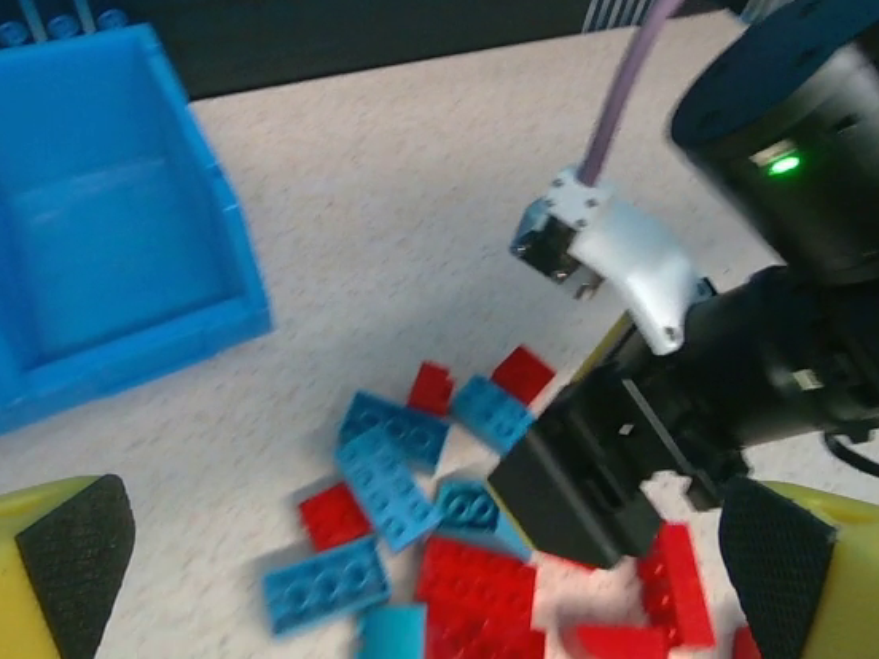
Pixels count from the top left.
- Hand cam up/down from the gripper's centerline for the light blue brick seen at column 341, row 581: down
- the blue bin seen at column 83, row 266 camera distance: 45.0 centimeters
- the light blue brick seen at column 341, row 581 horizontal side vs hand: left
- fingertip distance (the red lego seen at column 521, row 374): 32.8 centimeters
